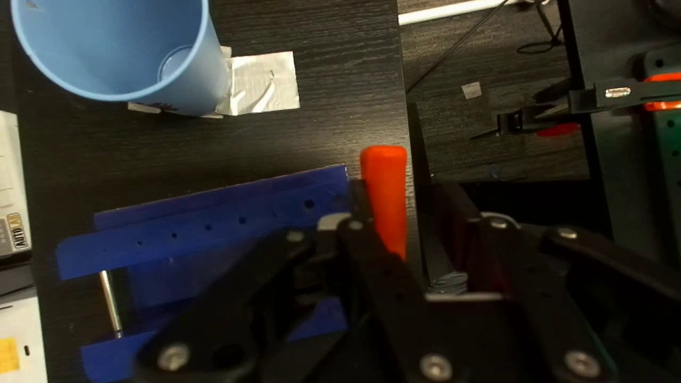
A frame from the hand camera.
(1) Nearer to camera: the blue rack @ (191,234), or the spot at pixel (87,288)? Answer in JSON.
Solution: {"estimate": "blue rack @ (191,234)"}
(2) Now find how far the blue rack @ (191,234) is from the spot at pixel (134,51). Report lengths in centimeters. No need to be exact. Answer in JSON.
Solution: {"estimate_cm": 13}
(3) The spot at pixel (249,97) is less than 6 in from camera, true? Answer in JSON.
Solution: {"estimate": false}
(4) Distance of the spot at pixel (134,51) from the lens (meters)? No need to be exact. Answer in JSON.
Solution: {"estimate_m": 0.26}
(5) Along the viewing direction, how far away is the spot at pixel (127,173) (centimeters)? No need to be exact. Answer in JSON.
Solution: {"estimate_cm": 31}
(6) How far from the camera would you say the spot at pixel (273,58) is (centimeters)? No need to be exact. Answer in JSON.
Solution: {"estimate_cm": 32}
